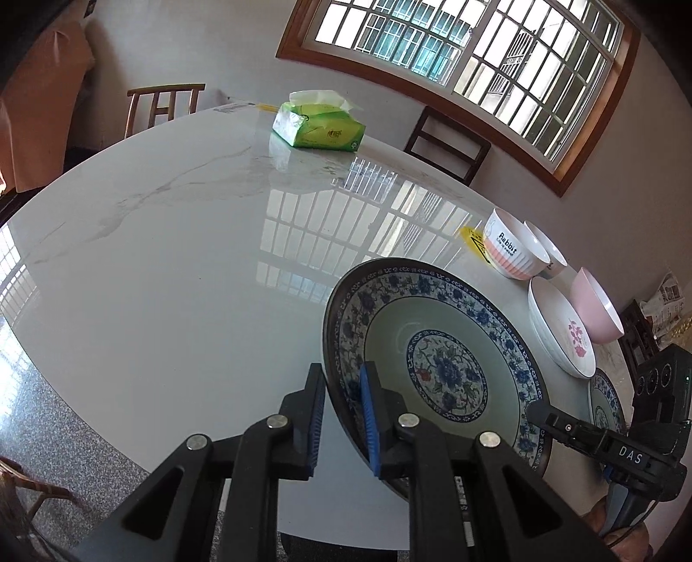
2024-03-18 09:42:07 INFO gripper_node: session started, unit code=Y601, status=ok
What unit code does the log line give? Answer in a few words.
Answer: Unit code Y601
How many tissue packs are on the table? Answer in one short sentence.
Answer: There is one tissue pack on the table.
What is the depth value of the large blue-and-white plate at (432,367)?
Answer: 17.3 cm
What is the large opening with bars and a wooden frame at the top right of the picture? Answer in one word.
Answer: Window
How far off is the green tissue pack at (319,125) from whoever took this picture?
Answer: 35.3 cm
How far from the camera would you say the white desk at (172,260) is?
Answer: 16.8 cm
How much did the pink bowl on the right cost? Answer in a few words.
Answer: Can't tell from the photo
